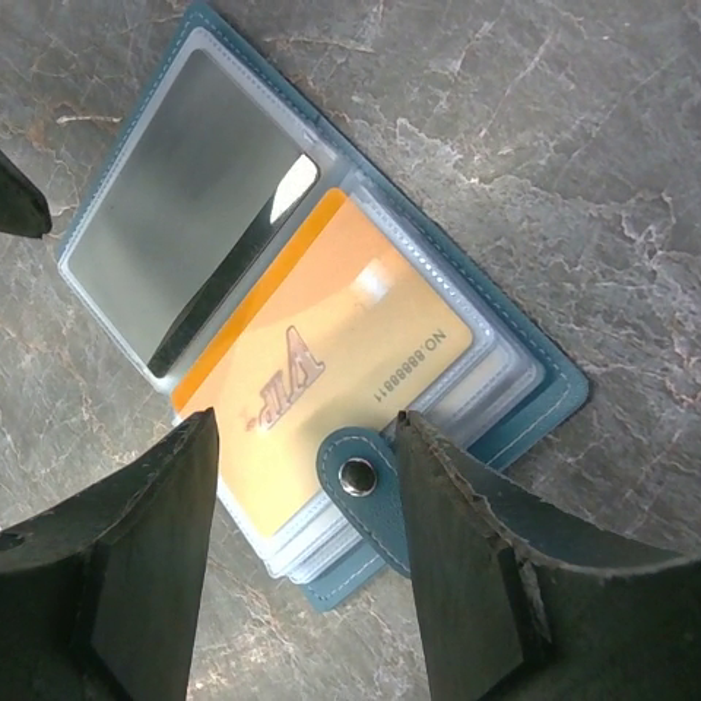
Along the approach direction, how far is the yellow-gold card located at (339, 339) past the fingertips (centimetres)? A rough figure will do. 2
